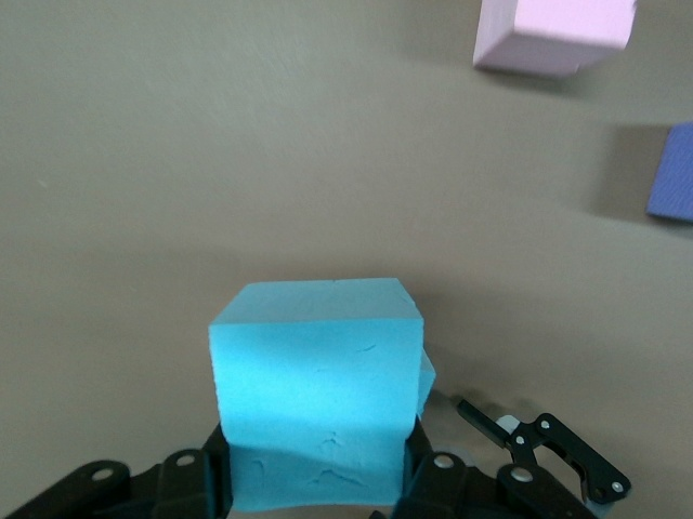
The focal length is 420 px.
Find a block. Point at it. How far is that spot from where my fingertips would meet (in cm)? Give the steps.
Where the fingertips would meet: at (323, 422), depth ≈ 16.4 cm
Block: at (554, 38), depth ≈ 19.9 cm
Ahead = object depth - fingertip depth = 19.9 - 16.4 = 3.5 cm
Right of the fingertips ≈ 10.8 cm
Down from the fingertips ≈ -17.0 cm
Distance = √(ahead² + right² + down²) = √(3.5² + 10.8² + (-17.0)²) = 20.4 cm
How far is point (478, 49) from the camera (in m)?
0.26
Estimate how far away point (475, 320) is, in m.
0.30
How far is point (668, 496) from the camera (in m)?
0.34
